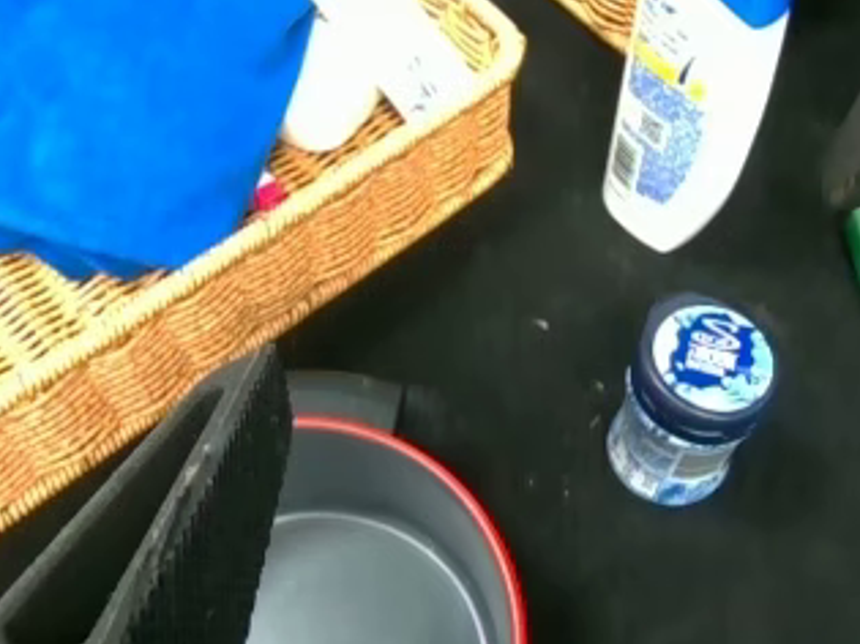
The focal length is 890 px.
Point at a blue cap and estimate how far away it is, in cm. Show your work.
Position in the image: (703, 367)
Endpoints: (640, 349), (767, 392)
Size in the image = √((767 − 640)² + (392 − 349)²) = 134 px
Real size ≈ 4.3 cm
Depth = focal length × real size ÷ size in the image = 890 × 4.3 ÷ 134 = 28.6 cm
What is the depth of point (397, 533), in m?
0.33
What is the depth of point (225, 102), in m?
0.36
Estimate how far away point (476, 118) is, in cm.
36.8
